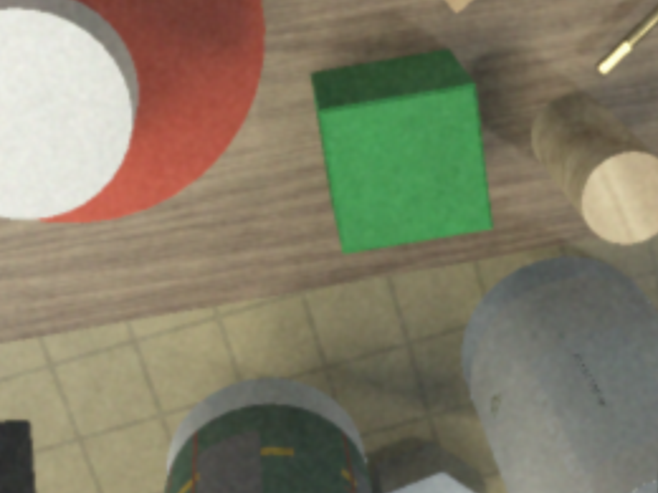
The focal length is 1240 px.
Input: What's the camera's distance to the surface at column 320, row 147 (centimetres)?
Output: Around 34.3 centimetres.
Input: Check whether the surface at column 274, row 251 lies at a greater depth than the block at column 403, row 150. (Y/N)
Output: Y
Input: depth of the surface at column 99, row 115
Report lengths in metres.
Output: Roughly 0.169 metres.
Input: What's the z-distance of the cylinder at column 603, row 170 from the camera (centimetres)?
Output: The depth is 29.6 centimetres.
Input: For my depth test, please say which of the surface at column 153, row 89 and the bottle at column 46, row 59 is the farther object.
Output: It's the surface at column 153, row 89.
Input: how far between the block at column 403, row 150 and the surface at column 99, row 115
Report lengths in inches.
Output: I get 5.7 inches.
